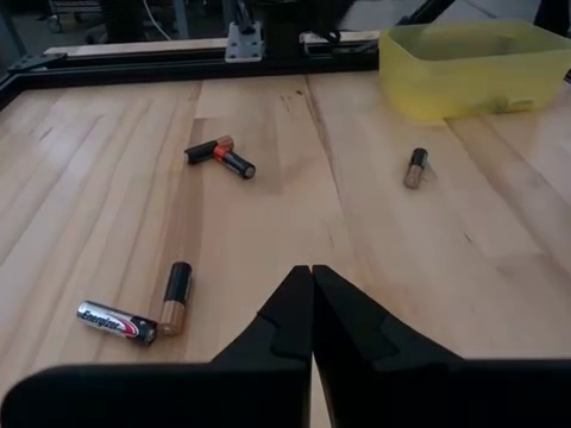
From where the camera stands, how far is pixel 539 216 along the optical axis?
1.000 feet

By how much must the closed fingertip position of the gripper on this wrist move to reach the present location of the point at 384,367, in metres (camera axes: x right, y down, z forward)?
(0.006, 0.003, -0.053)

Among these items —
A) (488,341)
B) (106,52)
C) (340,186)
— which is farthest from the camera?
(106,52)

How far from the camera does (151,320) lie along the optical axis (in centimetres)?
23.9

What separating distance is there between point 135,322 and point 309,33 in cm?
49.6

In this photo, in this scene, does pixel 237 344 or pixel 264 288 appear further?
pixel 264 288

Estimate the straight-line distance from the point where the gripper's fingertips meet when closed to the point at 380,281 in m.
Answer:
0.161

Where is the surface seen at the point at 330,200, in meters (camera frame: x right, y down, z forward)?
(0.037, -0.011, 0.326)

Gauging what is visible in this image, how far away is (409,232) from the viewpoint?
295 mm

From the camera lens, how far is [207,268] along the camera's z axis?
0.891 ft

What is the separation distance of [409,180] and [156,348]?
0.792ft

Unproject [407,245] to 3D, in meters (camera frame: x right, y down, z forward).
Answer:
(0.089, 0.023, 0.284)

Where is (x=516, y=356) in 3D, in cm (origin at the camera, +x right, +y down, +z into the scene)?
(13.0, 8.0, 21.6)

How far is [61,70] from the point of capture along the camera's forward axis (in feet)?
1.743

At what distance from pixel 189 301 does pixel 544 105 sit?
44.5 centimetres

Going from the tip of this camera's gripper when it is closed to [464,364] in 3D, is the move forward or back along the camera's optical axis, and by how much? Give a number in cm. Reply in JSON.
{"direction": "back", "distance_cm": 7.3}

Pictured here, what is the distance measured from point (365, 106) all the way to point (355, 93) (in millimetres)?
40

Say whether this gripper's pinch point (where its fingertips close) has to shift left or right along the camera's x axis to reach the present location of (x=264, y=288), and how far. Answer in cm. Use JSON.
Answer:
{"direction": "left", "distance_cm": 2.2}

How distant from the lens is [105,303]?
0.249m

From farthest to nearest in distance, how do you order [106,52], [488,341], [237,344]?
1. [106,52]
2. [488,341]
3. [237,344]

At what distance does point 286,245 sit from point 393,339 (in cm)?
22.3

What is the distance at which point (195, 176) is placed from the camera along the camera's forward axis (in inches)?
14.06

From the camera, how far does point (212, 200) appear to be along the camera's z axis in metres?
0.330

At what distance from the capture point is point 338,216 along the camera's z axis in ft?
1.017

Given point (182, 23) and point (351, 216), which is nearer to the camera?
point (351, 216)

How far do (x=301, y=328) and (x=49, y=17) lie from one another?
4568 millimetres

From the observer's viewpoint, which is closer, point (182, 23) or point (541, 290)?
point (541, 290)
